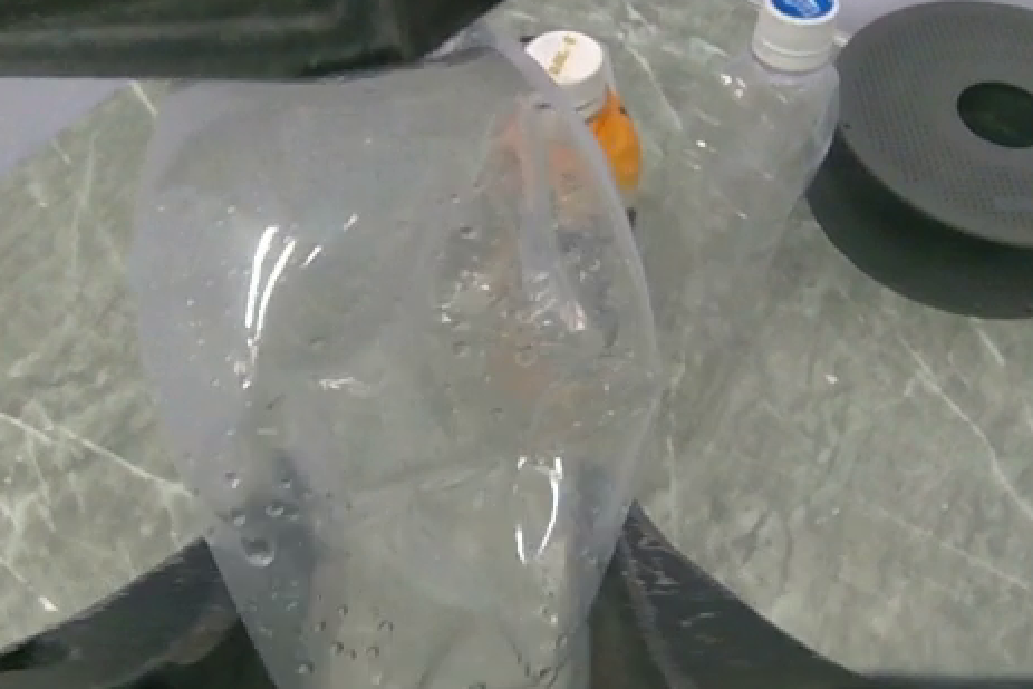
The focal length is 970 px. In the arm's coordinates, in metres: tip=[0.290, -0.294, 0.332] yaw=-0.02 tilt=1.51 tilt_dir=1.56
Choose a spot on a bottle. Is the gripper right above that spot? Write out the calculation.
Bottle: pixel (723, 195)
Going straight down, the gripper lands at: (462, 482)
Error right in the image ~ 0.104 m
Error up in the image ~ 0.251 m
Image right, in the arm's axes = (cos(yaw), sin(yaw)) = (cos(-0.02), sin(-0.02)) = (1.000, -0.020)
Image up, in the arm's axes = (-sin(yaw), cos(yaw)) = (0.020, 1.000)
Move = error right * image right + error up * image up = 0.104 * (1.000, -0.020) + 0.251 * (0.020, 1.000) = (0.109, 0.249) m
Goal = tip + move = (0.290, -0.294) + (0.109, 0.249) = (0.399, -0.045) m
Length of the move = sqrt(0.109**2 + 0.249**2) = 0.272 m
Lined up (within 0.02 m)? 0.272 >= 0.02, so no
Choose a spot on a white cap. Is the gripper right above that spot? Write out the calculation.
White cap: pixel (797, 27)
Going straight down, the gripper lands at: (462, 482)
Error right in the image ~ 0.117 m
Error up in the image ~ 0.253 m
Image right, in the arm's axes = (cos(yaw), sin(yaw)) = (cos(-0.02), sin(-0.02)) = (1.000, -0.020)
Image up, in the arm's axes = (-sin(yaw), cos(yaw)) = (0.020, 1.000)
Move = error right * image right + error up * image up = 0.117 * (1.000, -0.020) + 0.253 * (0.020, 1.000) = (0.122, 0.251) m
Goal = tip + move = (0.290, -0.294) + (0.122, 0.251) = (0.412, -0.043) m
Length of the move = sqrt(0.122**2 + 0.251**2) = 0.279 m
Lined up (within 0.02 m)? 0.279 >= 0.02, so no
